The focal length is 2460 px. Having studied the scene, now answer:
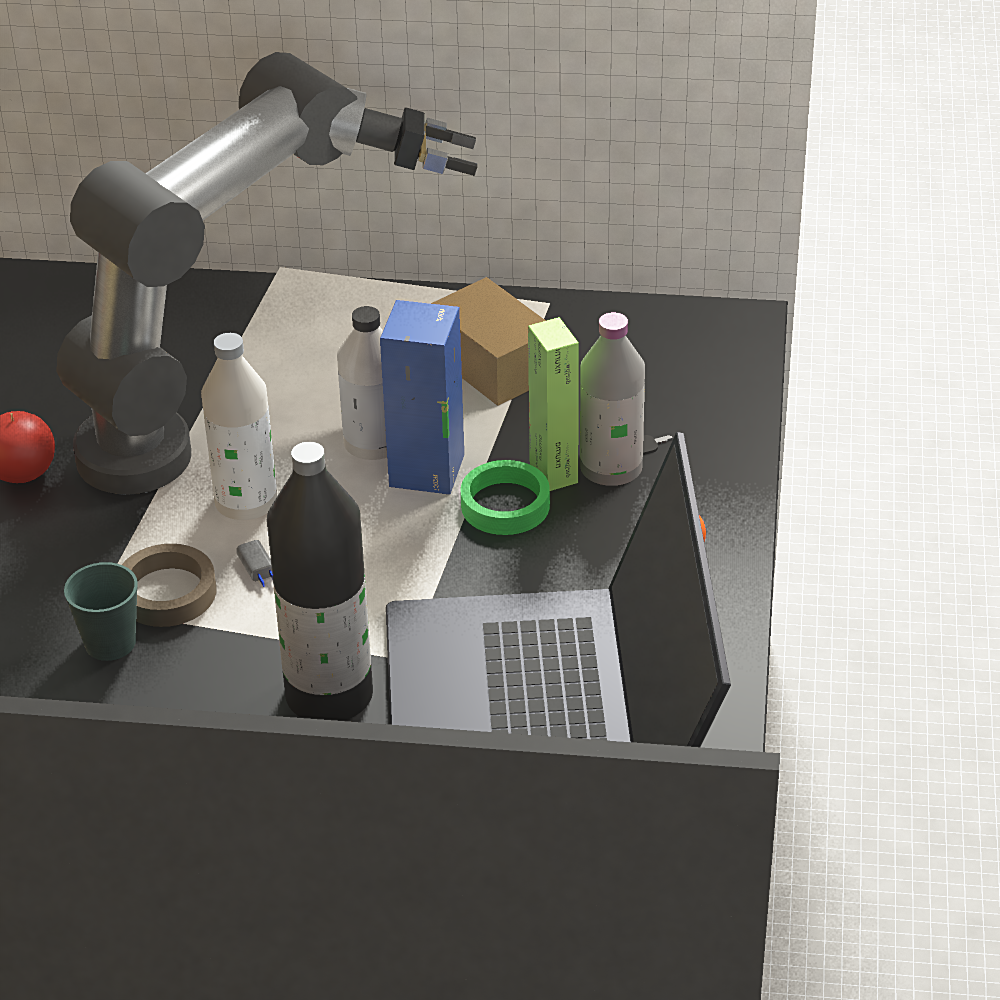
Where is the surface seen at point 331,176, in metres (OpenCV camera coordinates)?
(-0.209, -0.400, 3.049)

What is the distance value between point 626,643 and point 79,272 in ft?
3.13

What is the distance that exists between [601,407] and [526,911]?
60.4 centimetres

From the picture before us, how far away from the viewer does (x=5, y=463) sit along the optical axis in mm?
2673

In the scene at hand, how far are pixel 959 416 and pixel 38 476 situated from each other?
5.567 ft

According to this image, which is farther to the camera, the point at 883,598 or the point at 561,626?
the point at 883,598

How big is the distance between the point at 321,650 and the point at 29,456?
49.7 centimetres

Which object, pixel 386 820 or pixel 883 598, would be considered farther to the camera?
pixel 883 598

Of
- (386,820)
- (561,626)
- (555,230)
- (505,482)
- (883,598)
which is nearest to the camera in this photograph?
(386,820)

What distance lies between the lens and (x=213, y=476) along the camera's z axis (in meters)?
2.65

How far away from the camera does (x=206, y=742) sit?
2.17 meters

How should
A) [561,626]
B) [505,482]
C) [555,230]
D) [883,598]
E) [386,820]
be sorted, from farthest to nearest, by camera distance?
[883,598]
[555,230]
[505,482]
[561,626]
[386,820]

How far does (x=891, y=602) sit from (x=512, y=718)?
4.153ft

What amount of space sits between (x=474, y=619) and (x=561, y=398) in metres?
0.26

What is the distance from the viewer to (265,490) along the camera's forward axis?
8.700 feet

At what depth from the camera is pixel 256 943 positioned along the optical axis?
2.35 metres

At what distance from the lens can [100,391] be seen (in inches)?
103.01

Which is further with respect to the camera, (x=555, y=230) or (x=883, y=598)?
(x=883, y=598)

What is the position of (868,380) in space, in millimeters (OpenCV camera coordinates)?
(590, -191, 3944)

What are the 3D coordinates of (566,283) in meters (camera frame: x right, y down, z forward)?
(0.084, -0.273, 3.113)

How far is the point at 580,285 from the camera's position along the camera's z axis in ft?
10.21

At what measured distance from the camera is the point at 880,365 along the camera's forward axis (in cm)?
397.3

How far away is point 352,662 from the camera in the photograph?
2391 millimetres
